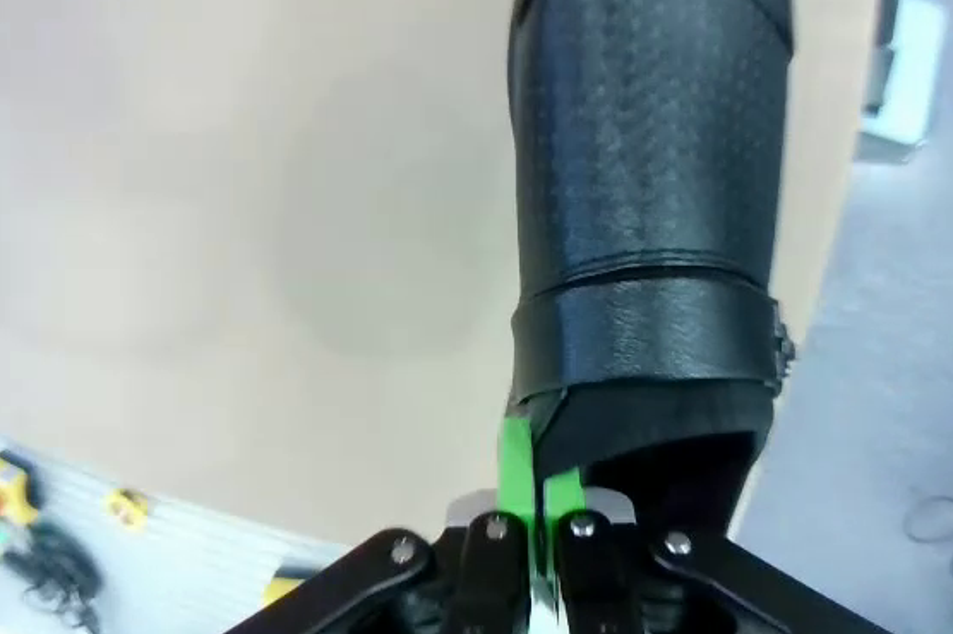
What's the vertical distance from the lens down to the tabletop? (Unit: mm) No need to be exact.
about 304 mm

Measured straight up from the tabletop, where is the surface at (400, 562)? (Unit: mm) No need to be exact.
about 234 mm

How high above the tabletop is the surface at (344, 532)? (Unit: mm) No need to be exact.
about 0 mm

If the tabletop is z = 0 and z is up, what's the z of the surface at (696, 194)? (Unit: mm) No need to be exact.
about 180 mm

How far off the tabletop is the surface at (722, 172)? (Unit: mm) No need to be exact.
about 177 mm

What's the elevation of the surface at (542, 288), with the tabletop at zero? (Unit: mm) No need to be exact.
about 180 mm

